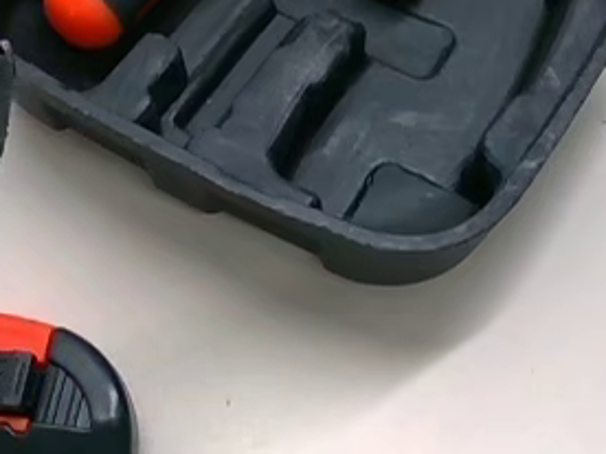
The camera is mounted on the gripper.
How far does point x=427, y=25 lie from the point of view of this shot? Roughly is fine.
23 centimetres.
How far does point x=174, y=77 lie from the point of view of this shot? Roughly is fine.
21 centimetres.
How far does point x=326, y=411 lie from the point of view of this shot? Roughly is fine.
18 centimetres.
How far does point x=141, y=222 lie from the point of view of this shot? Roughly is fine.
20 centimetres.
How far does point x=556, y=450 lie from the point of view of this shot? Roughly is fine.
18 centimetres.
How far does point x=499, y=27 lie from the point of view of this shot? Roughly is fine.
23 centimetres.
